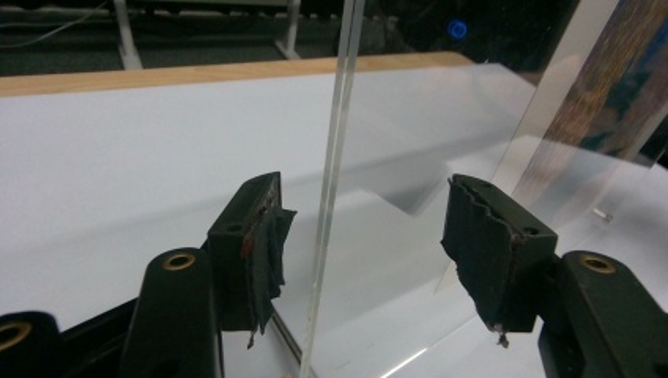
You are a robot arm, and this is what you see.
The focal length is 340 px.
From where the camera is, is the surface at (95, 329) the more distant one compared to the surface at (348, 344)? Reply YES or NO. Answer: NO
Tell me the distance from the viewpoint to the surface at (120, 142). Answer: Looks like 10.4 in.
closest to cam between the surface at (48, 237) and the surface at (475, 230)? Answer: The surface at (475, 230).
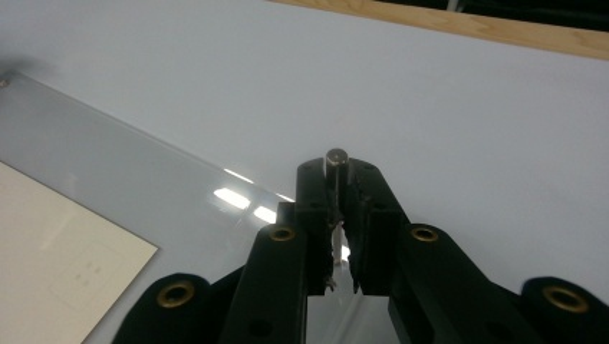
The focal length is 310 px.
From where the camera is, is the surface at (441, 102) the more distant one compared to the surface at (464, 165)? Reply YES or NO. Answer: YES
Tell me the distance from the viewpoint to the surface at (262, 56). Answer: Looks like 9.8 in.
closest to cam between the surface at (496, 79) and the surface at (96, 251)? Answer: The surface at (96, 251).
